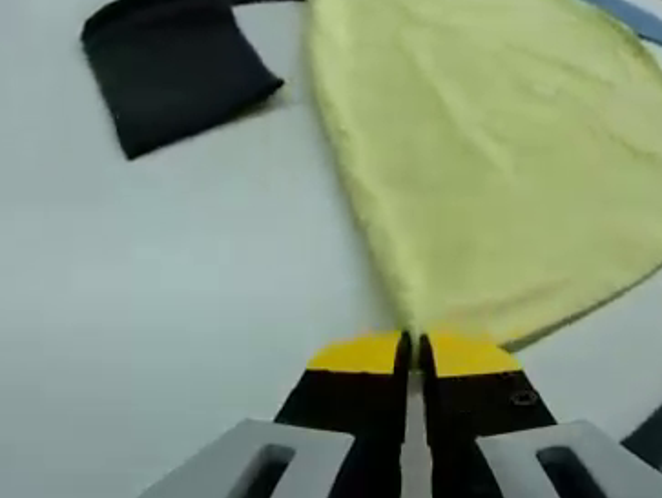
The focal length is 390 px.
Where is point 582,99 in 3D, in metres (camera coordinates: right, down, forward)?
(0.169, -0.097, 0.207)

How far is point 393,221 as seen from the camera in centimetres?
15.7

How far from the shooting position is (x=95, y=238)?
5.64 inches

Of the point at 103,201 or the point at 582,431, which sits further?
the point at 103,201

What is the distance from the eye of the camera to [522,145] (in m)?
0.181

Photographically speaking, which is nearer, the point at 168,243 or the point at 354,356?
the point at 354,356

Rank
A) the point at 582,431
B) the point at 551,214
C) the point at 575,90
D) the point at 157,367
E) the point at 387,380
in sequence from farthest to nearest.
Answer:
the point at 575,90 → the point at 551,214 → the point at 157,367 → the point at 387,380 → the point at 582,431

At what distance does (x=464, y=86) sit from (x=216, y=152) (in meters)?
0.141

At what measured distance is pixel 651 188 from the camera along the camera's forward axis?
0.581ft

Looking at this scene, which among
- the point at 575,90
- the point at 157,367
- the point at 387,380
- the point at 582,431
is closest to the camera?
the point at 582,431

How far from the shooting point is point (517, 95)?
0.656ft

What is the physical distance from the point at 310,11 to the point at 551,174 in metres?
0.179

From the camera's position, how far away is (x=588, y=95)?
0.210 metres

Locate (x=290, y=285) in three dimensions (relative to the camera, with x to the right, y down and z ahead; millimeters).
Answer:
(-15, 14, 143)

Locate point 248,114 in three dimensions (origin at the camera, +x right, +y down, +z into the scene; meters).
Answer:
(-0.042, -0.063, 0.177)

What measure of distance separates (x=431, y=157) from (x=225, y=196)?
0.311 feet

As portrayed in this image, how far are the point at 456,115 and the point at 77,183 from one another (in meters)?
0.195

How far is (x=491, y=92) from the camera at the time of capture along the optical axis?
19.8 centimetres

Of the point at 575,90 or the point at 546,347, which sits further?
the point at 575,90

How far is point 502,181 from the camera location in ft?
0.555

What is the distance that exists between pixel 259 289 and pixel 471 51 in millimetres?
197

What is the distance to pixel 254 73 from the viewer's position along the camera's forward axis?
183mm

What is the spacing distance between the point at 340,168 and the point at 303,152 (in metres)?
0.019
